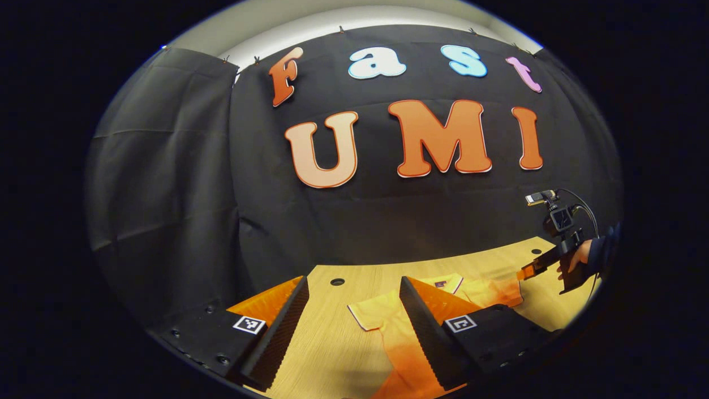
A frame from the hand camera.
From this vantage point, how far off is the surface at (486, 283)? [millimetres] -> 374 millimetres
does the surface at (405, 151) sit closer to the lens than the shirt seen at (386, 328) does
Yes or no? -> no
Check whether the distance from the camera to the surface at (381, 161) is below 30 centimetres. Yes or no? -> no
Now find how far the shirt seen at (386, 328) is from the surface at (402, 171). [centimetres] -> 53.7 centimetres
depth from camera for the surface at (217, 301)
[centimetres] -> 45.9 centimetres
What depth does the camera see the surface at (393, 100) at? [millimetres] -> 553 millimetres
